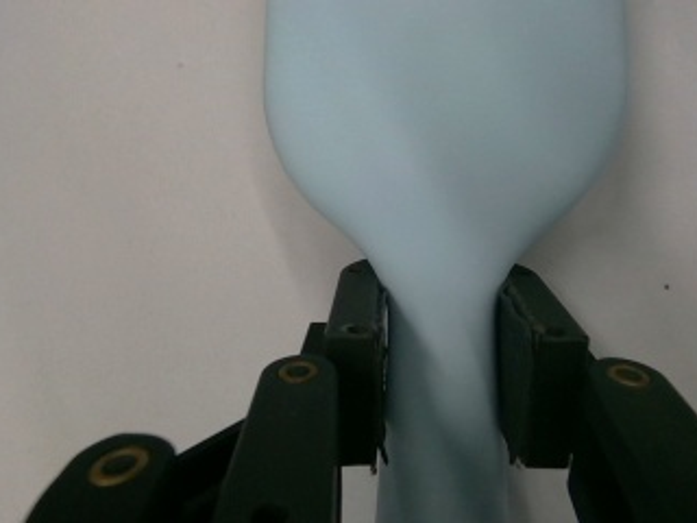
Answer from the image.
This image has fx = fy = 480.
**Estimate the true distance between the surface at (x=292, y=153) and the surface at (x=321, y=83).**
13 mm

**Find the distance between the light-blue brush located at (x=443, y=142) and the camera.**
82 mm

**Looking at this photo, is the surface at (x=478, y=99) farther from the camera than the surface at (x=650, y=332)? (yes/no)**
no

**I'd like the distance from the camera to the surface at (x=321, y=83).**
81 mm

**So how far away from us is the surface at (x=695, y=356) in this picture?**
107 mm

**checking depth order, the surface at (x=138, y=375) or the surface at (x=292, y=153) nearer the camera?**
the surface at (x=292, y=153)

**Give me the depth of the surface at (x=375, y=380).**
73 mm

